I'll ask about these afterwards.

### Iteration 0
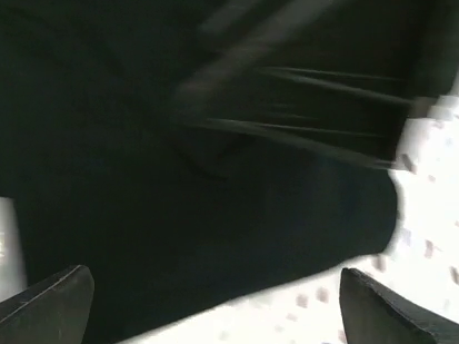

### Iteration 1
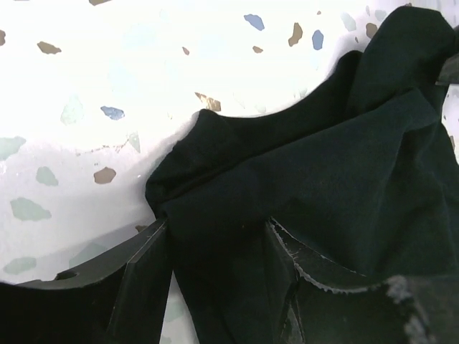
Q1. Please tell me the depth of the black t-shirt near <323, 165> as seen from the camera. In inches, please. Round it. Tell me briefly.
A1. About 7 inches.

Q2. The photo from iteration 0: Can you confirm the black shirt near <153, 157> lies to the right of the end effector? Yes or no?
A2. No

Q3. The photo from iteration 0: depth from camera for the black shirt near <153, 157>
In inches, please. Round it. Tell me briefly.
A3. 10 inches, roughly.

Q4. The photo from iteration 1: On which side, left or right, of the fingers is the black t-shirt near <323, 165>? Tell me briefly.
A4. Right, as far as I can tell.

